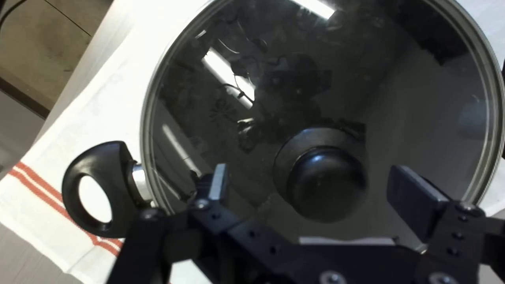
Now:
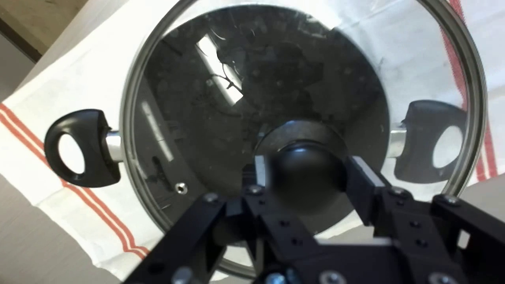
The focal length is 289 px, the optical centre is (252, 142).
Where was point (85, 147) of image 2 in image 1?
[108, 188]
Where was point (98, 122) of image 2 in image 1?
[120, 155]
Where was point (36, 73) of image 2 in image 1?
[52, 122]
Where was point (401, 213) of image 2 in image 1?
on the gripper
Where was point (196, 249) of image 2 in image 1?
on the gripper
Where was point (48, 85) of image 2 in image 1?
[65, 131]
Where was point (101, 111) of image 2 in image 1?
[122, 142]
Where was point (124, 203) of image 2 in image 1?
hidden
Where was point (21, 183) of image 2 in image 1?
[48, 248]
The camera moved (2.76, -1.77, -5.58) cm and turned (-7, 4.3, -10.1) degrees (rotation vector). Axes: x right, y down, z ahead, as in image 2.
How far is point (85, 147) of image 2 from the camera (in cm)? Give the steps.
Same point in image 1: (108, 188)
Lens distortion: small
With the camera's turn undone = (108, 188) rotated by (7, -4.3, 10.1) degrees = (78, 125)
Shift in y = 125 - 147 = -22 px
Pixels from centre = 125 - 142 = -17 px
Depth = (focal length · move down - pixels from centre · move ahead) / shift = (289 · (-1.77) - (-17) · (-5.58)) / (-22) = (-511.53 - 94.86) / (-22) = -606.39 / (-22) = 27.6 cm
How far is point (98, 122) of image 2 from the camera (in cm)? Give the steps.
Same point in image 1: (120, 155)
Lens distortion: small
With the camera's turn undone = (120, 155) rotated by (7, -4.3, 10.1) degrees = (95, 93)
Shift in y = 93 - 122 = -29 px
Pixels from centre = 93 - 142 = -49 px
Depth = (focal length · move down - pixels from centre · move ahead) / shift = (289 · (-1.77) - (-49) · (-5.58)) / (-29) = (-511.53 - 273.42) / (-29) = -784.95 / (-29) = 27.1 cm
